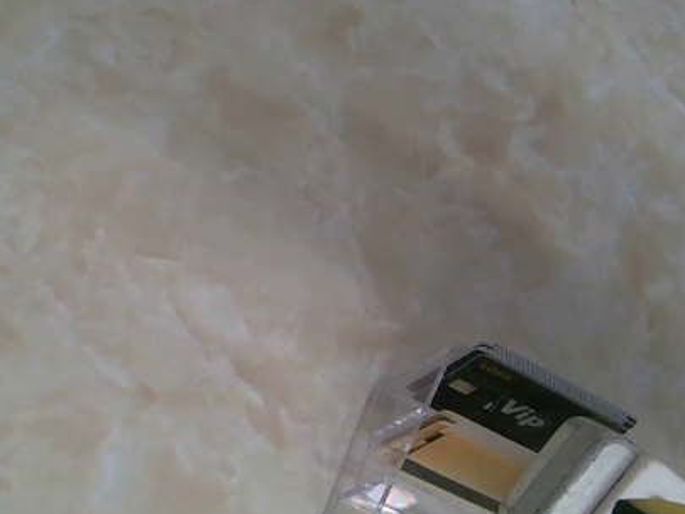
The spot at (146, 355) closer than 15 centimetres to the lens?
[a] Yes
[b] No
b
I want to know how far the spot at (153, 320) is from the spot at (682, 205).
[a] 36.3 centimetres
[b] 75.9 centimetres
a
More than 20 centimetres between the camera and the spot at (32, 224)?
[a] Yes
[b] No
a
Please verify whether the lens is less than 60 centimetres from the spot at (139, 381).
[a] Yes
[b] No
a
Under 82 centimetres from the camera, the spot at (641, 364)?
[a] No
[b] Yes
b
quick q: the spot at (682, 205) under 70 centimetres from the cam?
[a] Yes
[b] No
a
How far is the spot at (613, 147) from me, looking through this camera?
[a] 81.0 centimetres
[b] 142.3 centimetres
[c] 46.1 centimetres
c
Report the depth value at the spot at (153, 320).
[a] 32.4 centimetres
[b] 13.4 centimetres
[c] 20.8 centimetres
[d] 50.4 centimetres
a
